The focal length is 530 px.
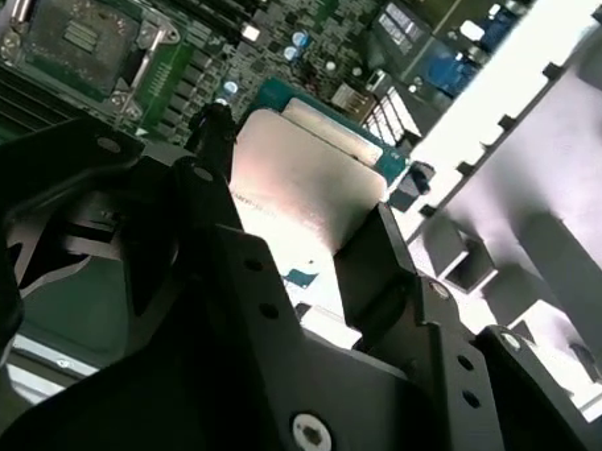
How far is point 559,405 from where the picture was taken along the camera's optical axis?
103mm

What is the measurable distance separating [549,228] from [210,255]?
1.127 feet

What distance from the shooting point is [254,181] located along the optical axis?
145 mm

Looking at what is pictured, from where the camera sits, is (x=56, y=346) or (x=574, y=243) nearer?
(x=56, y=346)

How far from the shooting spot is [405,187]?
0.19 m

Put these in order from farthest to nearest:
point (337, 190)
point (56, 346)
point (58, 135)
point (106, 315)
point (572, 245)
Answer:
point (572, 245), point (106, 315), point (56, 346), point (337, 190), point (58, 135)

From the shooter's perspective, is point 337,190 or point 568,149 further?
point 568,149

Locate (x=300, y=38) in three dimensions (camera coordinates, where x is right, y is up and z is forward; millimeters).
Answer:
(-1, 106, 295)

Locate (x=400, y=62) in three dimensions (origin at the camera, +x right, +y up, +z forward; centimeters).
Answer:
(4.1, 6.7, 21.7)

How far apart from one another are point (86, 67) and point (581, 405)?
500 millimetres

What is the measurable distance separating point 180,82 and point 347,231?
0.20 metres

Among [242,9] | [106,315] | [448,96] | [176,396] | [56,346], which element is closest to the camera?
[176,396]

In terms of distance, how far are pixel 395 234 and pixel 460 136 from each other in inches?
2.05

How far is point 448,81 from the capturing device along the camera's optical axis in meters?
0.20

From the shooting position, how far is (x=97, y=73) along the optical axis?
310 mm

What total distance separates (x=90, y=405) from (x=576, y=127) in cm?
36.2

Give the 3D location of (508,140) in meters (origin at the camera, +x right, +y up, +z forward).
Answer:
(0.136, 0.056, 0.354)

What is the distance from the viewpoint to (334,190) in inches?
5.82

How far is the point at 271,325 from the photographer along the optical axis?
7.8 centimetres

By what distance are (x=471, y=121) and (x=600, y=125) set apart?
0.22 m

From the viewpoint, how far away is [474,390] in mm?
92

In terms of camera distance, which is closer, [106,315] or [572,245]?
[106,315]

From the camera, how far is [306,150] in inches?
5.54
